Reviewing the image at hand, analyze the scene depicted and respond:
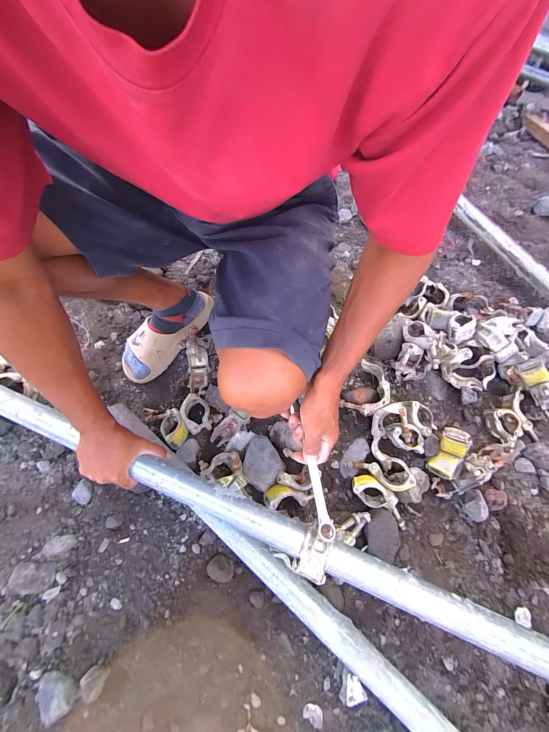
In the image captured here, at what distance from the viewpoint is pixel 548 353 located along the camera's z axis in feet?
2.36

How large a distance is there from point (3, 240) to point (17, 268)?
0.05m

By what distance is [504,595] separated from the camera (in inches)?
21.26

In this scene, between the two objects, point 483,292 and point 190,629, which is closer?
point 190,629

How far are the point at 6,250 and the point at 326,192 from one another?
1.275 ft

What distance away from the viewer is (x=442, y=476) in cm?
57.7

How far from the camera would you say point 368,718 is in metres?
0.47

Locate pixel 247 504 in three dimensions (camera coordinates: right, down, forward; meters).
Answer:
(-0.044, 0.226, 0.446)

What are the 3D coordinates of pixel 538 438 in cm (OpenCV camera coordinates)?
(62.1, 17.0, 64.6)

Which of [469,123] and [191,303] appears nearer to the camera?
[469,123]

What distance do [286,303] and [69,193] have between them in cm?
29.7

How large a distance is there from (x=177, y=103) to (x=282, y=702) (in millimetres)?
776

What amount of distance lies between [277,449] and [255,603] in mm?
275

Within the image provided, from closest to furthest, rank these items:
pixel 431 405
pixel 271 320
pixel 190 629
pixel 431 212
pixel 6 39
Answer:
1. pixel 6 39
2. pixel 431 212
3. pixel 271 320
4. pixel 190 629
5. pixel 431 405

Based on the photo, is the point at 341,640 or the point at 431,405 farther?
the point at 431,405

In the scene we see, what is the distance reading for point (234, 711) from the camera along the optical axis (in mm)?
443

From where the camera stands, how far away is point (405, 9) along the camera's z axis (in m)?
0.13

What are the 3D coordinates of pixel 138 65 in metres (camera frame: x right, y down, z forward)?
(-0.067, -0.148, 0.135)

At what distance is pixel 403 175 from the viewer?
0.21 metres

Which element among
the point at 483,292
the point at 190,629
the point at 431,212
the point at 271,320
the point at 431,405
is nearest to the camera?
the point at 431,212

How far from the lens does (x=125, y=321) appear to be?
73.1 cm

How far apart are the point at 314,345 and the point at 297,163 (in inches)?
7.82

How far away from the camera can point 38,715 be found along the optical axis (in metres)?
0.41
